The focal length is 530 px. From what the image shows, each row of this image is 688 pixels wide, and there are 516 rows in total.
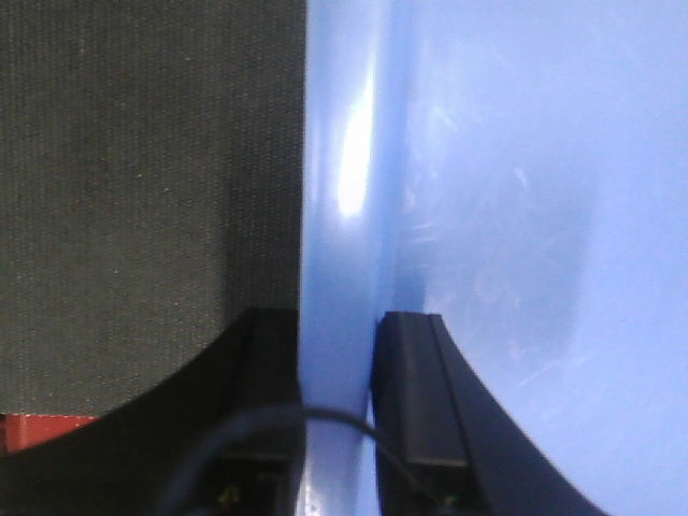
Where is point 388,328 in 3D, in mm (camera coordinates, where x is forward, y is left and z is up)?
(105, -11, -19)

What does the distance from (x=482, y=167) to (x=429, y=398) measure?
70 millimetres

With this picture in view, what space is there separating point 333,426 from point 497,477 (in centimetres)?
4.0

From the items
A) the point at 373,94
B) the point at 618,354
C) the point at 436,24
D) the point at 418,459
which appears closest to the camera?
the point at 418,459

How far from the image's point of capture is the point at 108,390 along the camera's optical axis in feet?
0.642

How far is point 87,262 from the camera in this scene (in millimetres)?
186

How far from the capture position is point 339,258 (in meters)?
0.096

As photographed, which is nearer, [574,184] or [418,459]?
[418,459]

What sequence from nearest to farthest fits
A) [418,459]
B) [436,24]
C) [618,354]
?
[418,459] < [436,24] < [618,354]

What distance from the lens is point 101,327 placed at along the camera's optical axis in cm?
19.1

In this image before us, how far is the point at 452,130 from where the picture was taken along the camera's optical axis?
132 millimetres

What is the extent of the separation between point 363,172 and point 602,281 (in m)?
0.089

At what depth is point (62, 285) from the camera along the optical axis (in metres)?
0.191

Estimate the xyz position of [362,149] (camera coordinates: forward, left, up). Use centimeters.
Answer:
(9.2, -0.5, 1.5)

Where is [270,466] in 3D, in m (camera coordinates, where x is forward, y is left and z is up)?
(0.070, 0.008, -0.030)

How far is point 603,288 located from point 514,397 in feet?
0.129

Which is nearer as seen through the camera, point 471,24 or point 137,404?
point 137,404

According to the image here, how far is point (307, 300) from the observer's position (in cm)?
9.7

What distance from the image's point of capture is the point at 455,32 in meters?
0.126

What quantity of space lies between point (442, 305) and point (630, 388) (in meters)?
0.061

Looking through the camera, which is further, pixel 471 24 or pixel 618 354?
pixel 618 354

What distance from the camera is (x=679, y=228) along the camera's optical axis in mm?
141

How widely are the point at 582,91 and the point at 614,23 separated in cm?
1.7
